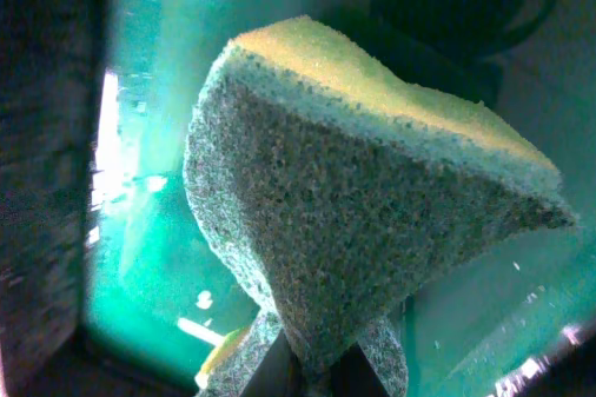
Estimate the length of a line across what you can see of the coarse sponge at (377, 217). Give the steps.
Real span ≈ 7.3 cm
Edge pixels: (199, 225), (569, 209)
Span in pixels = √((569 - 199)² + (225 - 209)²) = 370 px
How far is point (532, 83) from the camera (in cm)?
8.9
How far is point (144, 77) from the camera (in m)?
0.108
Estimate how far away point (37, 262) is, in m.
0.122
